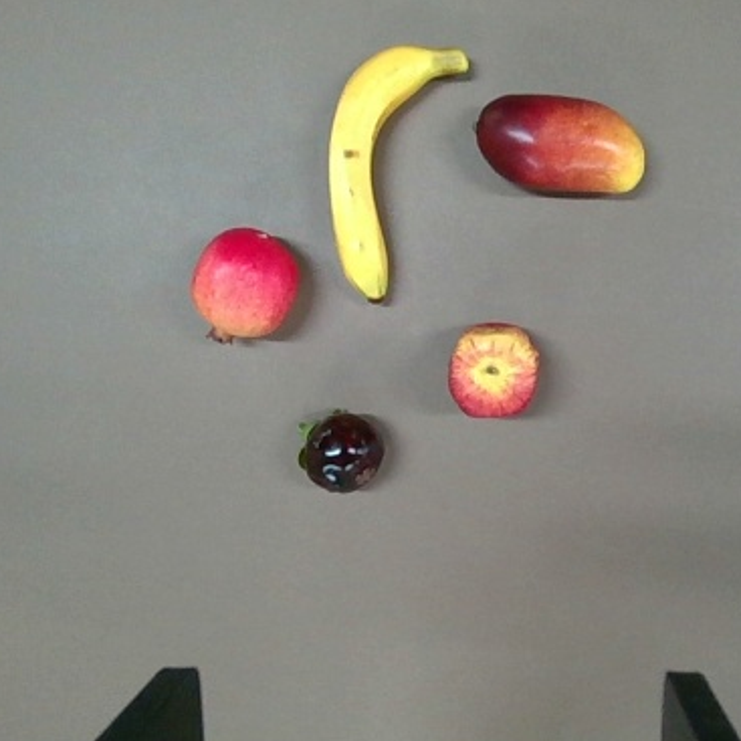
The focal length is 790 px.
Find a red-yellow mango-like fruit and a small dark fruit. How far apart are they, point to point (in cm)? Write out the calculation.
Red-yellow mango-like fruit: at (560, 144), depth ≈ 54.0 cm
Small dark fruit: at (344, 449), depth ≈ 58.2 cm
Difference across the image ≈ 26.4 cm
Depth difference = 58.2 - 54.0 = 4.2 cm
Straight-line distance = √(difference across the image² + depth difference²) = √(26.4² + 4.2²) = 26.7 cm
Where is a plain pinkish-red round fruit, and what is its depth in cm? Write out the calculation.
Position in the image: (247, 285)
Edge pixels: (225, 339), (264, 235)
Size in pixels = √((264 - 225)² + (339 - 235)²) = 111 px
Actual size ≈ 8.0 cm
Depth = focal length · actual size / size in pixels = 790 · 8.0 / 111 = 56.9 cm
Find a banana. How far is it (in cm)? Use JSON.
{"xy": [364, 164], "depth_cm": 56.9}
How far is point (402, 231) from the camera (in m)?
0.606
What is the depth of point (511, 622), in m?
0.644
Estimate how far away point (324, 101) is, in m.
0.594
